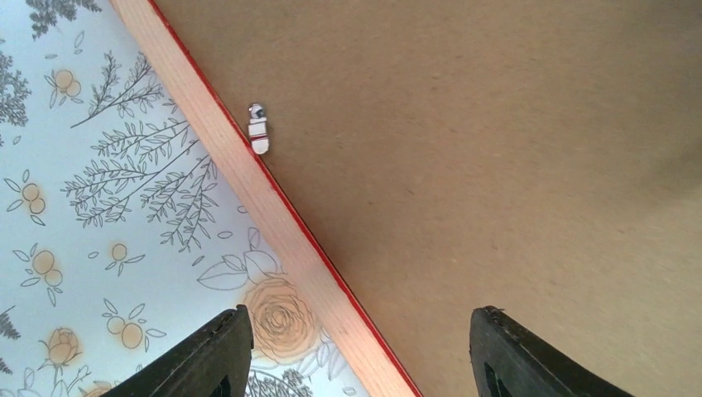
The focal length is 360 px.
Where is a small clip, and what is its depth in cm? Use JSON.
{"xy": [257, 112], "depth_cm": 16.0}
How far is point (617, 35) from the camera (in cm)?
14.2
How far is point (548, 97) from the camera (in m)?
0.145
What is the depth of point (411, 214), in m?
0.152
